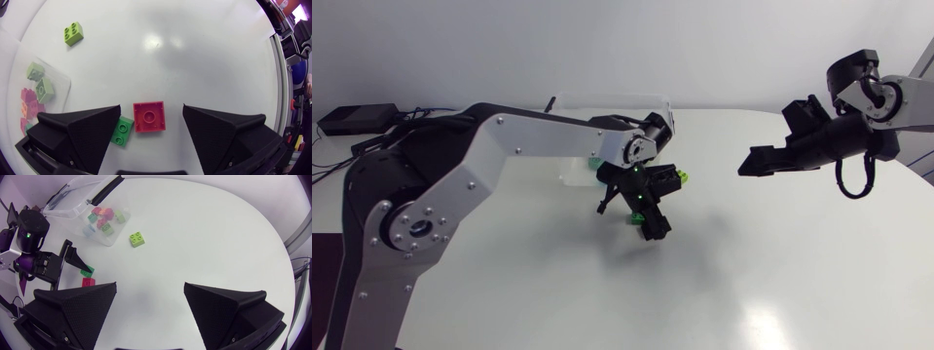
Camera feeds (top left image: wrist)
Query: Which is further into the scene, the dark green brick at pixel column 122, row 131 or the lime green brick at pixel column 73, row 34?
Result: lime green brick
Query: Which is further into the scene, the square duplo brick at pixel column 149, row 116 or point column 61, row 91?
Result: point column 61, row 91
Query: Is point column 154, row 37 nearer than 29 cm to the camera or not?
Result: yes
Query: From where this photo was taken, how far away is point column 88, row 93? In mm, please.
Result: 136
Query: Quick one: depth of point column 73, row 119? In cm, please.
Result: 4.6
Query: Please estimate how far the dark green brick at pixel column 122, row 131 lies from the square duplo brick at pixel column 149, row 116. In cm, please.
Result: 3.4
